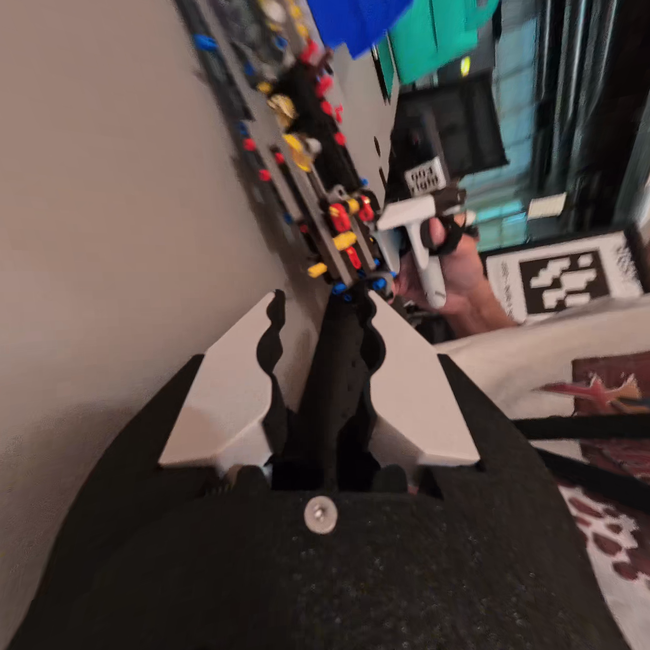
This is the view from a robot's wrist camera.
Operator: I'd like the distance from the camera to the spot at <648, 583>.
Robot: Looks like 0.142 m.
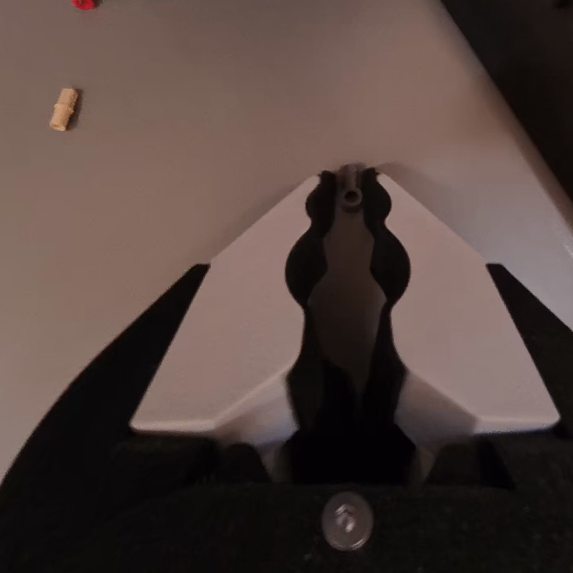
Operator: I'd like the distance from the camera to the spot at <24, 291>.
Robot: Looks like 0.161 m.
